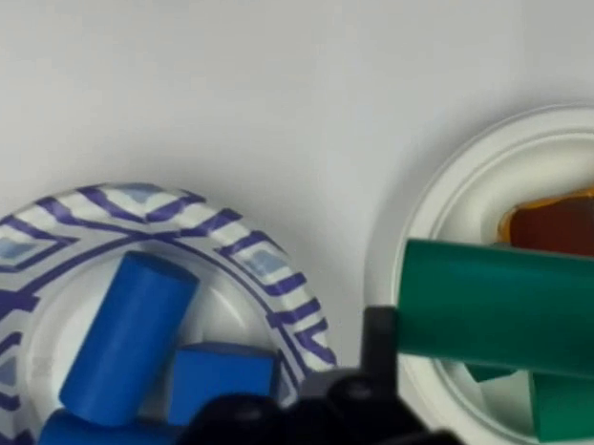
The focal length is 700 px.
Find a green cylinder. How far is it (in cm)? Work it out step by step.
Pixel: (555, 314)
Opposite edges: (524, 367), (538, 252)
Apparent size = sqrt((538 - 524)**2 + (367 - 252)**2) = 116 px
Physical size ~ 2.8 cm
Distance = focal length * physical size / apparent size = 700 * 2.8 / 116 = 16.9 cm
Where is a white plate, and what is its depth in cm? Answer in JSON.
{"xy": [560, 147], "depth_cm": 28.7}
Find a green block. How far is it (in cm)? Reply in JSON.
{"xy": [584, 407], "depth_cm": 26.4}
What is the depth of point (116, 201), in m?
0.239
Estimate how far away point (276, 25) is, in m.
0.279
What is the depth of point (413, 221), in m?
0.275
